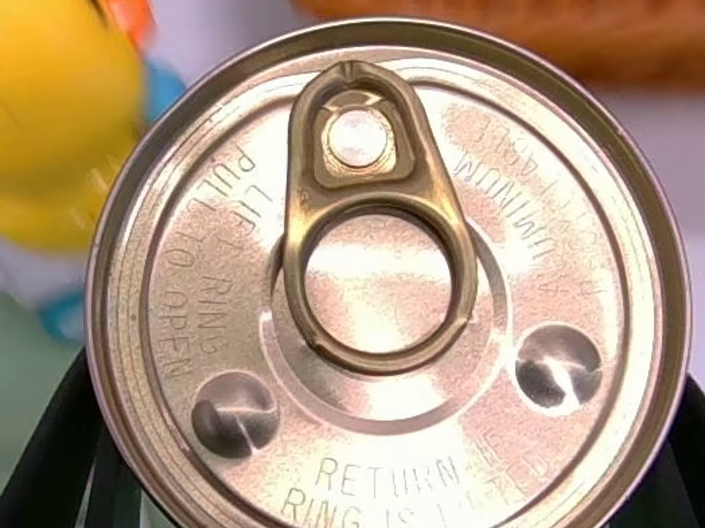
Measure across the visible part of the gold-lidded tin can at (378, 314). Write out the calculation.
Actual span ~ 7.1 cm
Edge pixels: (86, 314), (689, 314)
Span in the image = 689 - 86 = 603 px
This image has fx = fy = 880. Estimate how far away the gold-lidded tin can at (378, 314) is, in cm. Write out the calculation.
Distance from the camera = focal length * actual span / span in the image = 880 * 7.1 / 603 = 10.4 cm
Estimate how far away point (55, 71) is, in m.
0.17
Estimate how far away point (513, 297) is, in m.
0.10
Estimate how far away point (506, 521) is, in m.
0.10
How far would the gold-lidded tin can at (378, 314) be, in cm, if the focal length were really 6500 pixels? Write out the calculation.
Distance from the camera = focal length * actual span / span in the image = 6500 * 7.1 / 603 = 76.5 cm
